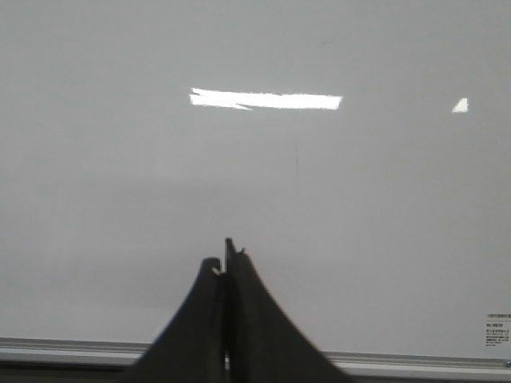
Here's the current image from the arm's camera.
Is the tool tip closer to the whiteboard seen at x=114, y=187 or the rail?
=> whiteboard
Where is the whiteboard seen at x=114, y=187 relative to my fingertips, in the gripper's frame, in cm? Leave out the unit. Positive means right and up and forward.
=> (-9.2, -7.3, 24.0)
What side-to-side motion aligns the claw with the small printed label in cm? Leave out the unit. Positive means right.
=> 23.0
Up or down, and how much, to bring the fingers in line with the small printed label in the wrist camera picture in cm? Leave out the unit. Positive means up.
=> -19.2
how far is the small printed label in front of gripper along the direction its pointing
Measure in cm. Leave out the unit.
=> 21.0
